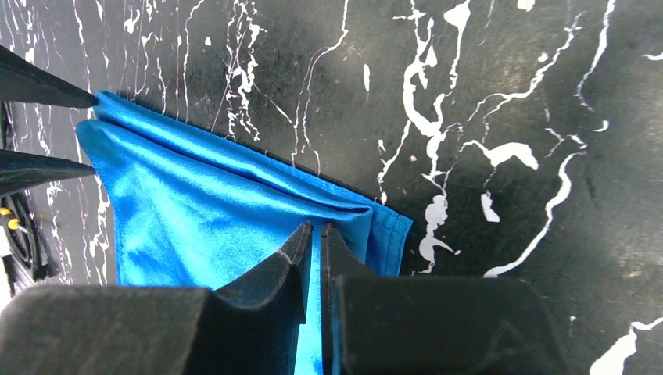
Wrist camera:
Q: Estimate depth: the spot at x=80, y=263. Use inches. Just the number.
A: 15.5
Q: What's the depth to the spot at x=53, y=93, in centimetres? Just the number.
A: 22.2
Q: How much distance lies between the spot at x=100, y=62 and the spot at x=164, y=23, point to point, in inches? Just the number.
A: 3.7
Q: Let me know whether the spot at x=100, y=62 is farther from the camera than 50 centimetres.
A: No
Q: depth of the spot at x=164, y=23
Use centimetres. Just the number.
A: 20.4
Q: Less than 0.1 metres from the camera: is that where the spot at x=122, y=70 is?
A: No
